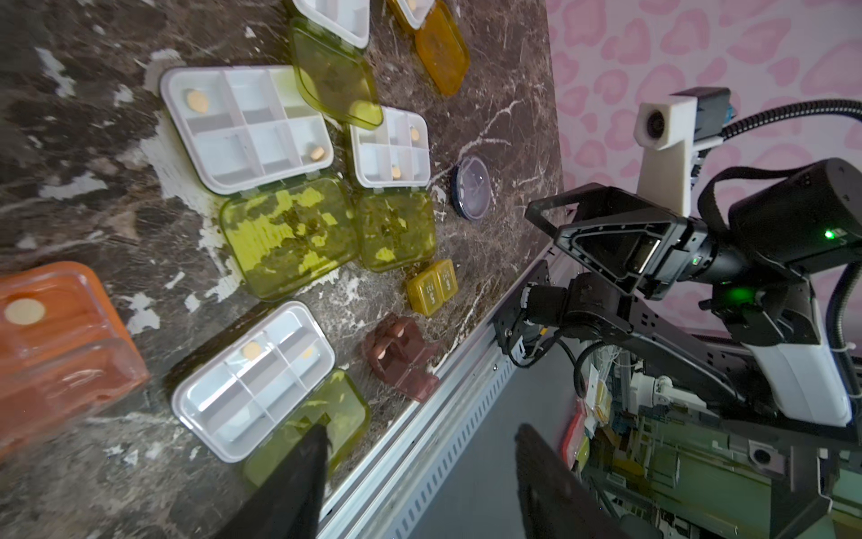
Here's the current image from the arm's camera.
(1) Under 0.4 metres from my fingertips to the round grey pillbox? True or false?
Solution: true
